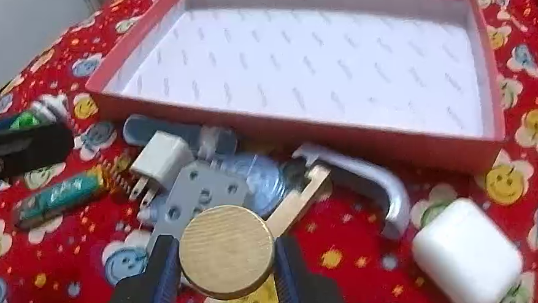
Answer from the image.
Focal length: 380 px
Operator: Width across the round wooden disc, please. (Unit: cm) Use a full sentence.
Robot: For the round wooden disc, the width is 3.0 centimetres.
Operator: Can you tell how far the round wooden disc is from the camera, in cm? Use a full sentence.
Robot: The round wooden disc lies at roughly 11.6 centimetres from the camera.
